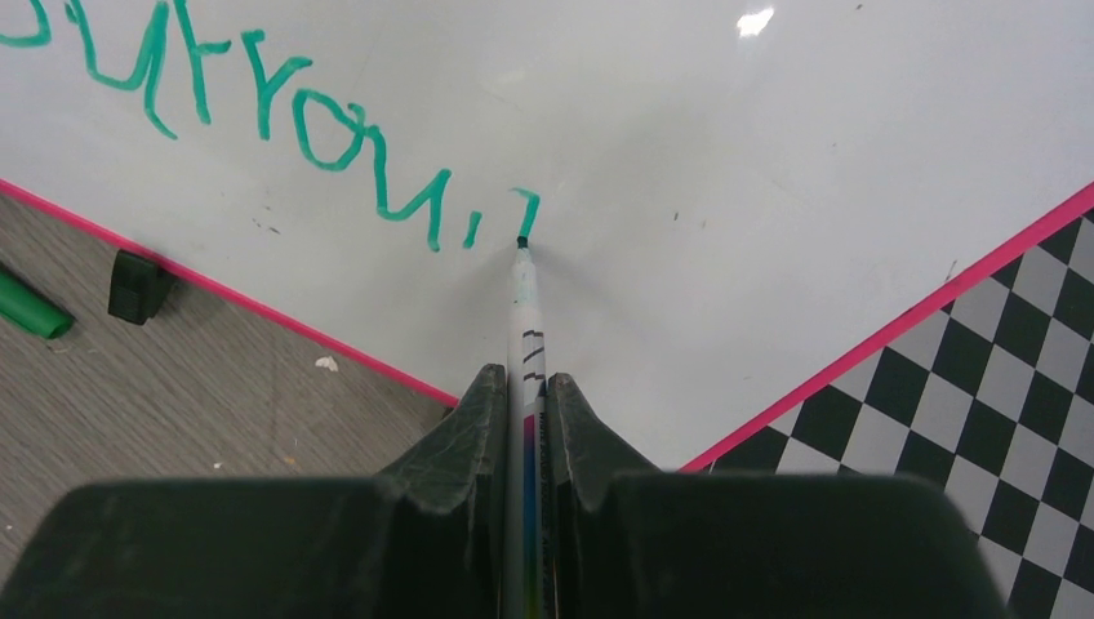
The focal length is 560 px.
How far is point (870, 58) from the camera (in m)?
0.131
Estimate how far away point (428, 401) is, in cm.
26.7
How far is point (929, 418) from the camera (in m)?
0.316
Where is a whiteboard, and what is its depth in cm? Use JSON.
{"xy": [781, 155], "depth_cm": 14.9}
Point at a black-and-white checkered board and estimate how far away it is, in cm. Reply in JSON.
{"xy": [963, 409], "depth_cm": 32.2}
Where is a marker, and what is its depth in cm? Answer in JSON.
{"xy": [521, 564], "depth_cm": 9.9}
